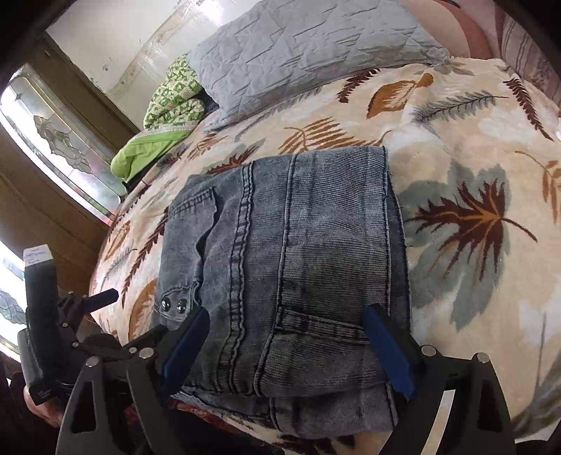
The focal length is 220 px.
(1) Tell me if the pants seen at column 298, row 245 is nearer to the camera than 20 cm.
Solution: yes
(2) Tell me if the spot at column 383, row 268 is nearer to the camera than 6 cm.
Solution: no
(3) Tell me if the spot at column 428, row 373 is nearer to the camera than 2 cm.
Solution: no
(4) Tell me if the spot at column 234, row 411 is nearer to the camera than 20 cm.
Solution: yes
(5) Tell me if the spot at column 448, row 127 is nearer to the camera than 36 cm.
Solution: yes
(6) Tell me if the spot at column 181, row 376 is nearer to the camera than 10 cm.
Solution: yes
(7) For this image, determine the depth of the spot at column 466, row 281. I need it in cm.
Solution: ~10.2 cm
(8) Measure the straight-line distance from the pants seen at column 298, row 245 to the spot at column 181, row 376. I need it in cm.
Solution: ~9.8 cm
